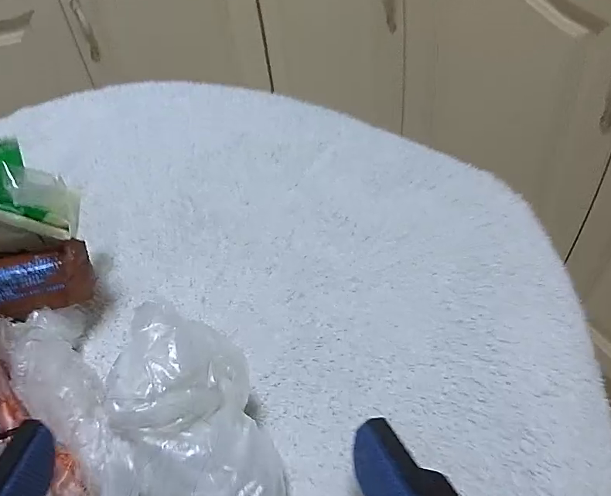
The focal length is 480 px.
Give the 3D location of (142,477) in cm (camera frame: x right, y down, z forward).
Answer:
(-4.3, 6.3, 11.4)

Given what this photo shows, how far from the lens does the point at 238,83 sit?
111.0cm

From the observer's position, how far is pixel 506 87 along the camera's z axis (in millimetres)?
700

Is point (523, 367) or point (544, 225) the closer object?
point (523, 367)

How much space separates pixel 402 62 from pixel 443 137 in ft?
0.521

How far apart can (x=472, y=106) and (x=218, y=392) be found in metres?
0.782

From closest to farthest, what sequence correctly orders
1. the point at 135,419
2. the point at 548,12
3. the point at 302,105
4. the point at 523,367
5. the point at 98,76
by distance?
the point at 135,419 < the point at 523,367 < the point at 302,105 < the point at 548,12 < the point at 98,76

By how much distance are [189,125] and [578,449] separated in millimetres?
259

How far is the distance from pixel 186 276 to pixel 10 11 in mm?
770

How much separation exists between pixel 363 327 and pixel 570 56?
2.058 feet

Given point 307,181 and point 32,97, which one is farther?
point 32,97

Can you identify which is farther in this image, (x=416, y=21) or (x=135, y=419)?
(x=416, y=21)

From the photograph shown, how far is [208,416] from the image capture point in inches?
4.88

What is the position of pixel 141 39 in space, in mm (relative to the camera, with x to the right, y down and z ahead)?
(-312, -436, 869)

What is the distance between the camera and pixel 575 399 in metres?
0.142

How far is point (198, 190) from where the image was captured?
23.5 centimetres

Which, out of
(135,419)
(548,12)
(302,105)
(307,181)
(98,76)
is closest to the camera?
(135,419)

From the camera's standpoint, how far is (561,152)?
685 millimetres

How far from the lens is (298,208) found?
0.222 m

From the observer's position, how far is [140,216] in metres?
0.225

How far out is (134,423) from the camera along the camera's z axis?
114mm

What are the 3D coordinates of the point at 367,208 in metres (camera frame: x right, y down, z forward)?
(0.029, -0.018, 0.219)

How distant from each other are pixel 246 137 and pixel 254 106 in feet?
0.115
